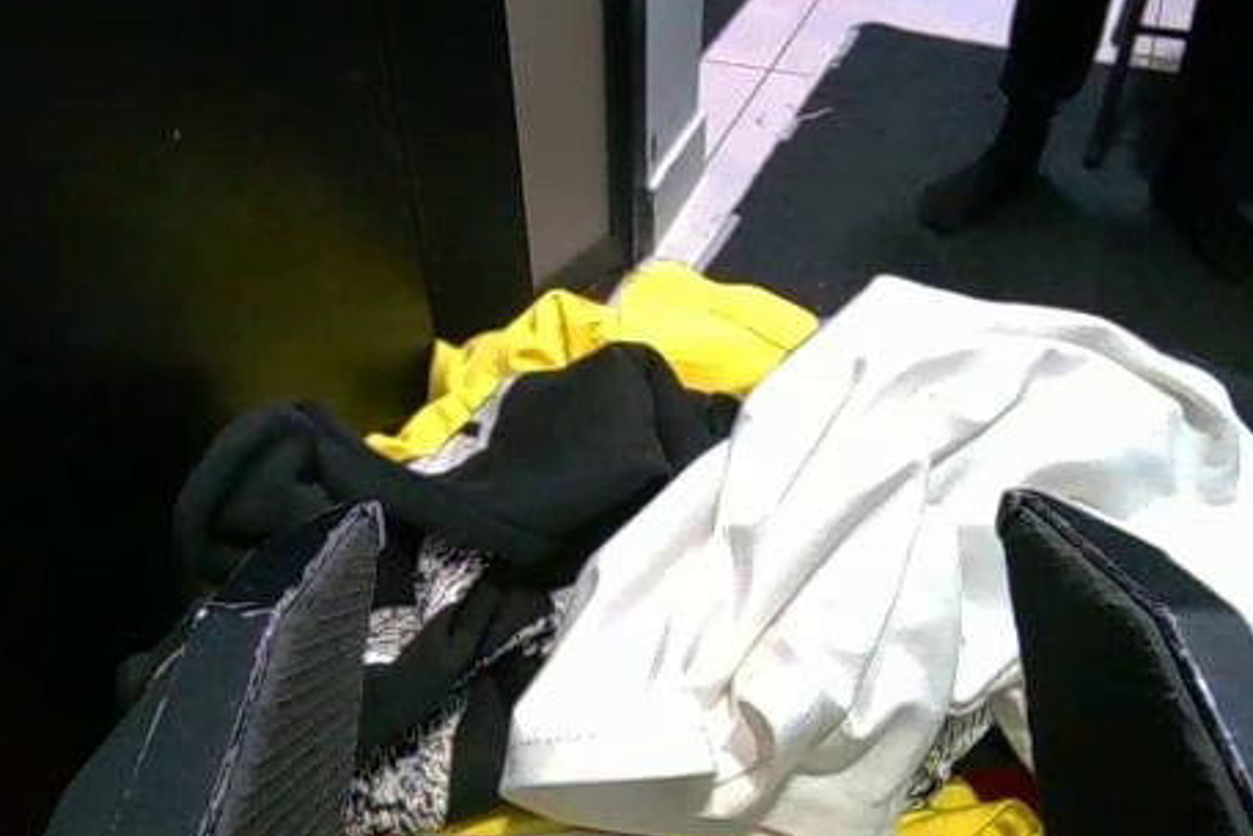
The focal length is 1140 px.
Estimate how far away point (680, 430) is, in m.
0.311
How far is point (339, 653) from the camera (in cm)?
10.0
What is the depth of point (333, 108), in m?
0.372
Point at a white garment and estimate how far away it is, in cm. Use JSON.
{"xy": [792, 628], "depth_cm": 26.8}
